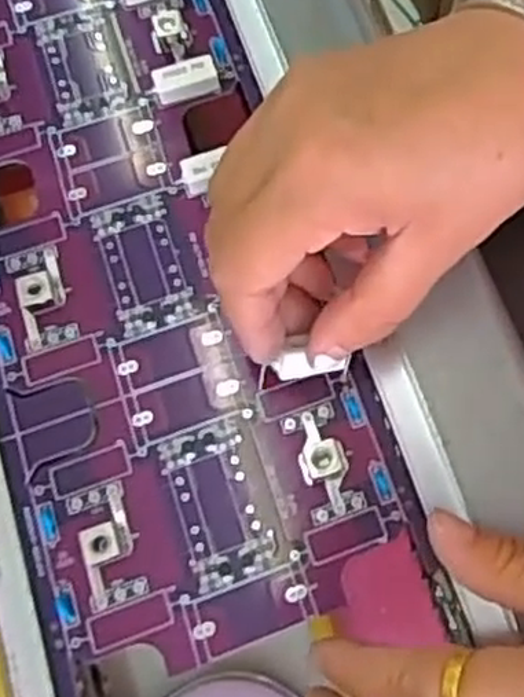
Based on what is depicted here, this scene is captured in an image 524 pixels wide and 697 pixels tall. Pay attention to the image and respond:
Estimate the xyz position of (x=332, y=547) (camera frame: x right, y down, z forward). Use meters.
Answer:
(0.022, 0.058, 0.284)

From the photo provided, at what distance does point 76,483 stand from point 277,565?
0.066 meters

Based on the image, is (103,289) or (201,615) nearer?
(201,615)

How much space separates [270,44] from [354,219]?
0.117 m

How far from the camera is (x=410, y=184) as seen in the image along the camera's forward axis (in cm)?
23.1

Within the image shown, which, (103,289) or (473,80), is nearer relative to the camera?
(473,80)

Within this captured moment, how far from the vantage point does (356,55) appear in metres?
0.242

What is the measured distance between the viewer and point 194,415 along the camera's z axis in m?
0.299

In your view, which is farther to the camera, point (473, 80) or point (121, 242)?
point (121, 242)

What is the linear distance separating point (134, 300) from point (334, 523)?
0.096 m

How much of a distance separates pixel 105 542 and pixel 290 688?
0.103 metres

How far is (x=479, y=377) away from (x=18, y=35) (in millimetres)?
208

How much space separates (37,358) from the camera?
12.08 inches

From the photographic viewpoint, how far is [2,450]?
11.75 inches

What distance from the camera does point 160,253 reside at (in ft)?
1.028

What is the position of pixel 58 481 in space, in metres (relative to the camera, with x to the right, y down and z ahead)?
(-0.061, 0.039, 0.296)

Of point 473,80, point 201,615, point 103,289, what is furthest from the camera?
point 103,289

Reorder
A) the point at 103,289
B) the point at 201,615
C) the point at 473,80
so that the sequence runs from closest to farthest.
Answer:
the point at 473,80, the point at 201,615, the point at 103,289

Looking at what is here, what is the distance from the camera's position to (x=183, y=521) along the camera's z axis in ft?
0.951

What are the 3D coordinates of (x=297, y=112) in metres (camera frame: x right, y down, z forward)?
(0.009, -0.062, 0.235)

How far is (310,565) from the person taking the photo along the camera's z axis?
283 mm

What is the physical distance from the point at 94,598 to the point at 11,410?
0.207 ft

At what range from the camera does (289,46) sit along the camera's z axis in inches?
12.56
